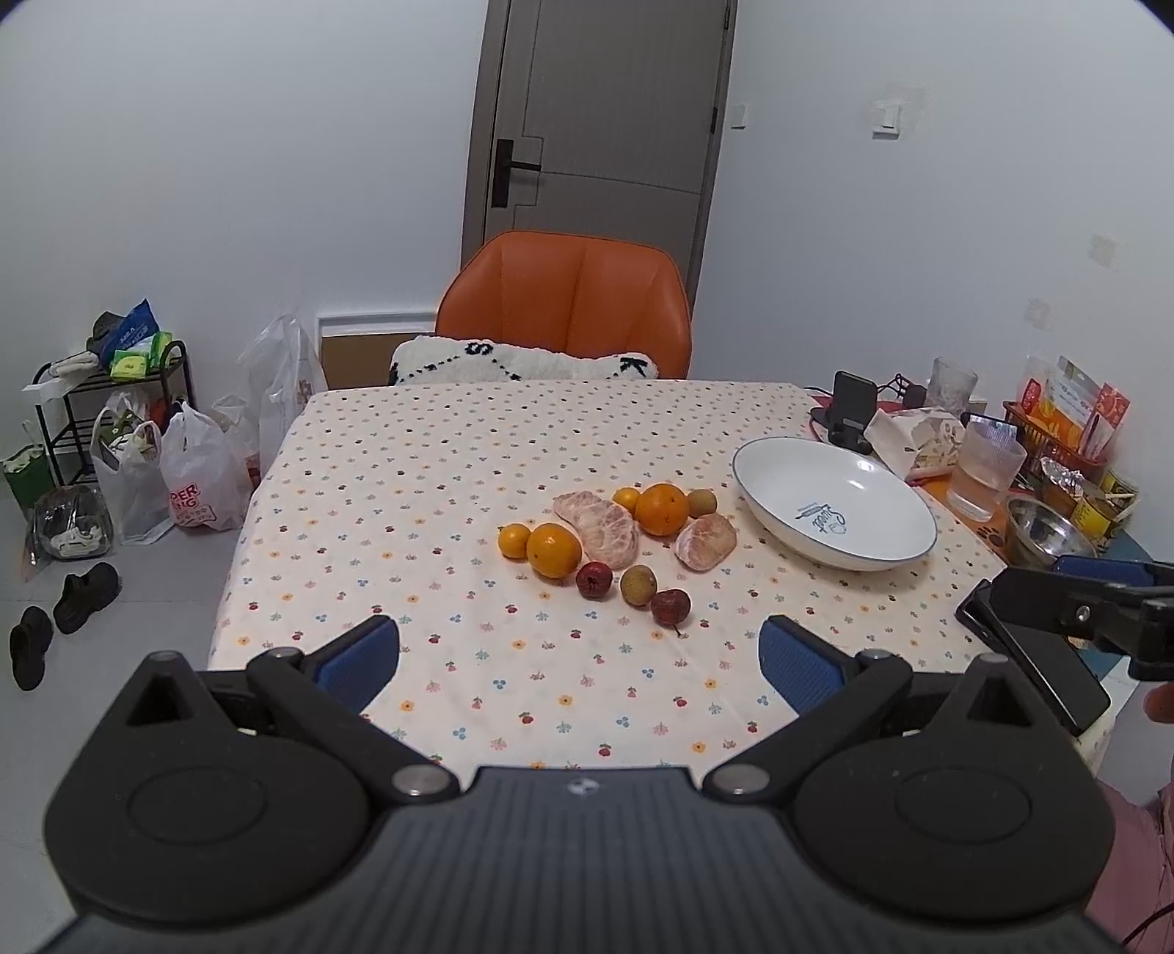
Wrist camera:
Hey, how wide's the large orange at (662, 508)? Reply in plain English.
Answer: Around 1.7 inches across.
Measure how far the large orange at (662, 508) and the white plate at (829, 501) are from each other. Reply in plain English.
Answer: About 8.0 inches apart.
Could you work out the distance between the brownish fruit at (637, 584) and the steel bowl at (1033, 544)? Reply in plain English.
Answer: It's about 16.7 inches.
Camera distance of the brownish fruit at (637, 584)? Reply in plain English.
Answer: Around 14.1 inches.
From the camera, how far is the white plate? Reply in plain English.
Answer: About 19.9 inches from the camera.
